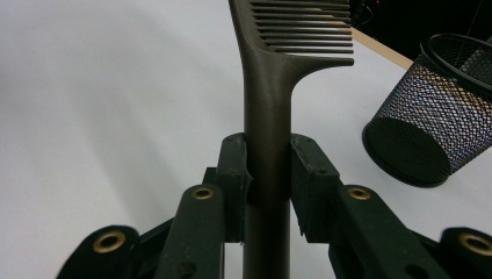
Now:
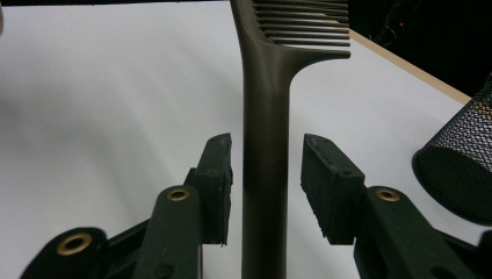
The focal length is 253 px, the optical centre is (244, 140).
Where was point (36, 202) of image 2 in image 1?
out of view
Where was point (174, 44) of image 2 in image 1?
[128, 26]
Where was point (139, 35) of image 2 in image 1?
[91, 17]
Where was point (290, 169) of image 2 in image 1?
hidden
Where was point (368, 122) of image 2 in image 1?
[324, 97]
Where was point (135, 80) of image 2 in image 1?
[84, 64]
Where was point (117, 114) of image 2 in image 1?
[63, 99]
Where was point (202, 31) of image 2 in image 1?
[159, 12]
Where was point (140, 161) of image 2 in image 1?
[87, 144]
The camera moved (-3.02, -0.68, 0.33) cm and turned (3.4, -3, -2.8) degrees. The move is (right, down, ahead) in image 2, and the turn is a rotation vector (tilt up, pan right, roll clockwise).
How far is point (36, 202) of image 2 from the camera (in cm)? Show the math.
In image 1: out of view, so can't triangulate
Depth by eye ≈ 15.7 cm
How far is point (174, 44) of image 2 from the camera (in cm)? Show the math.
In image 1: (128, 26)
Lens distortion: small
With the camera's turn undone = (128, 26) rotated by (-3.4, 3, 2.8) degrees = (151, 41)
Shift in x = 151 - 174 = -23 px
Pixels from centre = 151 - 244 = -93 px
Depth = (focal length * move right - pixels from centre * move ahead) / shift = (253 * (-3.02) - (-93) * 0.33) / (-23) = (-764.06 - (-30.69)) / (-23) = -733.37 / (-23) = 31.9 cm
